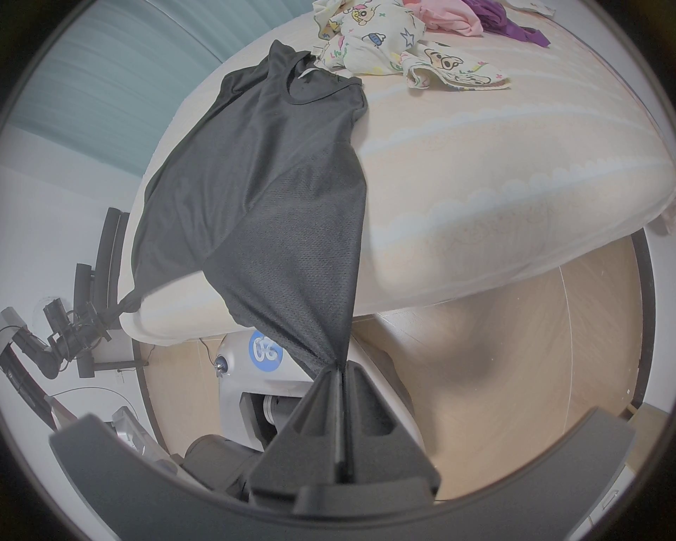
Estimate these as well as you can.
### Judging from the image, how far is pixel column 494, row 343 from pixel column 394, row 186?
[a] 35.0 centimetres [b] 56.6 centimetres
[b]

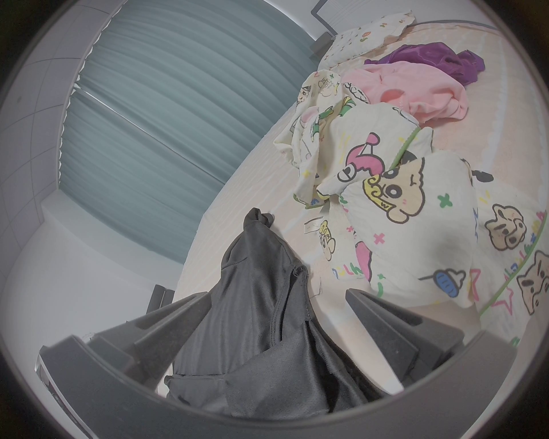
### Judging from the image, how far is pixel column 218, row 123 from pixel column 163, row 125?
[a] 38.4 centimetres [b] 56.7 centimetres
[b]

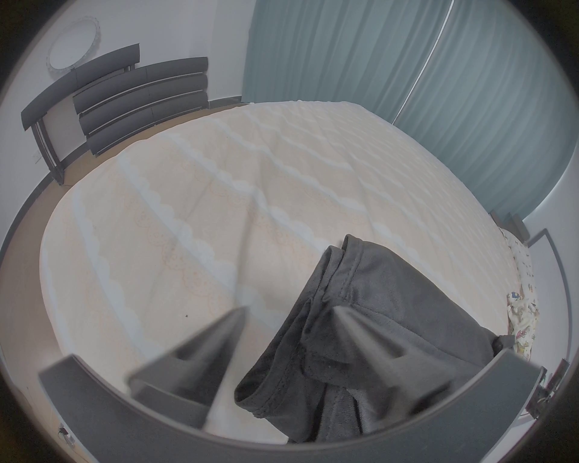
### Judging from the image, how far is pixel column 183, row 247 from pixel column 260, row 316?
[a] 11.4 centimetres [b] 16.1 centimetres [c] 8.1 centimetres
[c]

